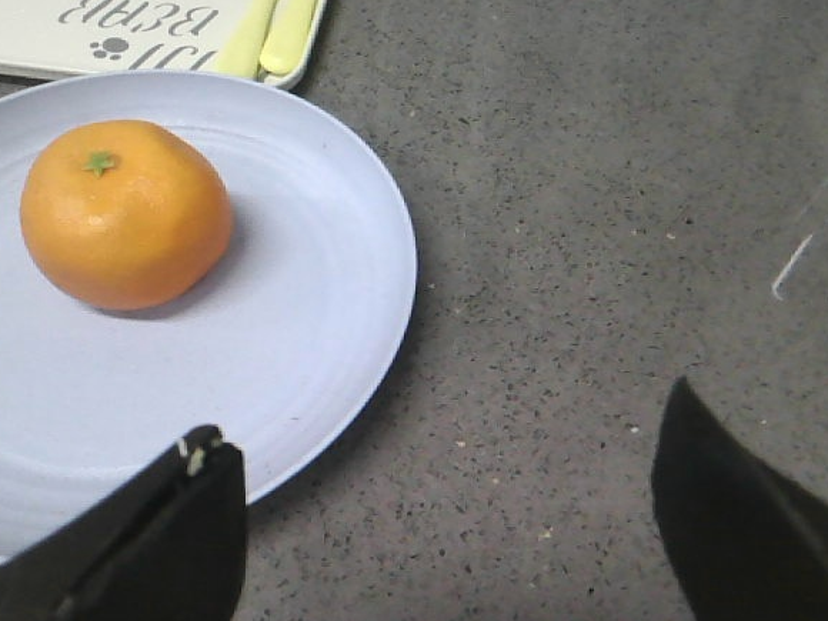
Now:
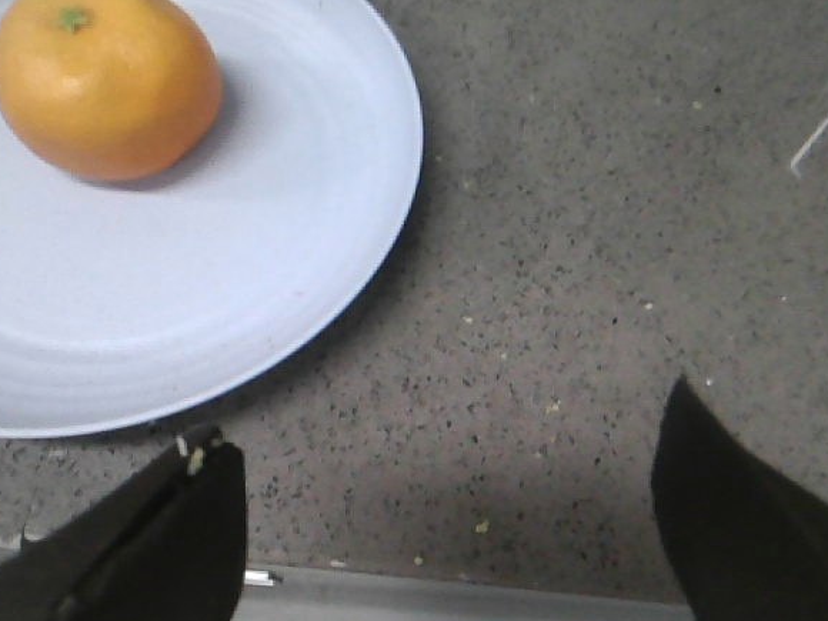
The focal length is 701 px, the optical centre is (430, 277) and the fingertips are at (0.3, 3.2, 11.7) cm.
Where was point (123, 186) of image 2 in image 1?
[136, 315]
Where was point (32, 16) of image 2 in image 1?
[63, 161]
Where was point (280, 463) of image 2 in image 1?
[273, 595]
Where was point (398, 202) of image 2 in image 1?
[393, 328]
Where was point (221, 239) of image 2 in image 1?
[225, 365]
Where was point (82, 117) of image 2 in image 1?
[102, 251]
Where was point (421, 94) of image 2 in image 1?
[415, 226]
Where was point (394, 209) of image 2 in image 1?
[389, 334]
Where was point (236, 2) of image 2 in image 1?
[247, 144]
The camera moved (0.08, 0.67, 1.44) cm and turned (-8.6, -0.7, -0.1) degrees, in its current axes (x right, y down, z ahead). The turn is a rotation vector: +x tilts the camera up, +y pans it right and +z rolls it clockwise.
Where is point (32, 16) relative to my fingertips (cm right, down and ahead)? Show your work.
Match in image 1: (63, 161)
Lens distortion: small
Corrected for the turn = (63, 161) rotated by (8.6, 0.7, 0.1) degrees = (61, 50)
Disparity in y = 50 - 16 = 34 px
Pixels from centre = 50 - 277 = -227 px
Depth = (focal length · move down - pixels from centre · move ahead) / disparity = (701 · 0.67 - (-227) · 1.44) / 34 = (469.67 - (-326.88)) / 34 = 796.55 / 34 = 23.4 cm
Right of the camera = (x - centre x) · depth / focal length = (32 - 430) · 23.4 / 701 = -13.3 cm
Down from the camera = (y - centre y) · depth / focal length = (16 - 277) · 23.4 / 701 = -8.7 cm
Offset = (right, down, depth) - fingertips = (-13.3, -8.7, 23.4) - (0.3, 3.2, 11.7) = (-13.6, -11.9, 11.7) cm
If I closed now, would that point be between the fingertips? no
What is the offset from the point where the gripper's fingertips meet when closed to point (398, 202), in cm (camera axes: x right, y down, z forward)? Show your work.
Match in image 1: (393, 328)
Lens distortion: small, but there's too little parallax to triangulate reliably
Estimated depth ≈ 24.6 cm
Right of the camera = (x - centre x) · depth / focal length = (398 - 430) · 24.6 / 701 = -1.1 cm
Down from the camera = (y - centre y) · depth / focal length = (202 - 277) · 24.6 / 701 = -2.6 cm
Offset = (right, down, depth) - fingertips = (-1.1, -2.6, 24.6) - (0.3, 3.2, 11.7) = (-1.4, -5.8, 12.9) cm
If I closed now, would that point be between the fingertips? no
